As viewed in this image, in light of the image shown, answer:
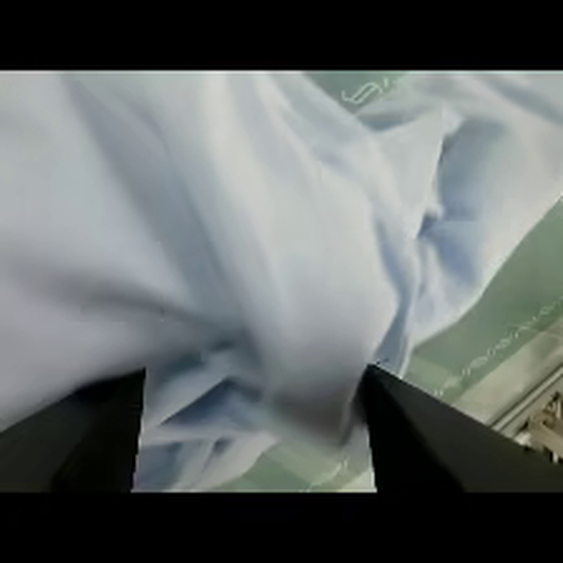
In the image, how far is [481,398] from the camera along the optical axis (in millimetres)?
483

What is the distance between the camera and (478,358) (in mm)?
465

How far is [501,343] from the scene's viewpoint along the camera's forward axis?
0.48m

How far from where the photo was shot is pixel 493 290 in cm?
45.8

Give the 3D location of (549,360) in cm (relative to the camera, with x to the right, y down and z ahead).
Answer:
(26.1, 6.3, 54.8)

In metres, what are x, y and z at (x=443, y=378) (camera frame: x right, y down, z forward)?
(0.132, 0.064, 0.440)

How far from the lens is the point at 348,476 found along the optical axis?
393 millimetres

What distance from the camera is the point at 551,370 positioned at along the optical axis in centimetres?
55.6

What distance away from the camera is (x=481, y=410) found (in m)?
0.49

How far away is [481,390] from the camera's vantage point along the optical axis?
480 mm

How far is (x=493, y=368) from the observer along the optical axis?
484 mm

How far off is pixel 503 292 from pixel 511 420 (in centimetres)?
12.7

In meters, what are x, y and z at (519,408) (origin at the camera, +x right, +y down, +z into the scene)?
(0.225, 0.103, 0.528)
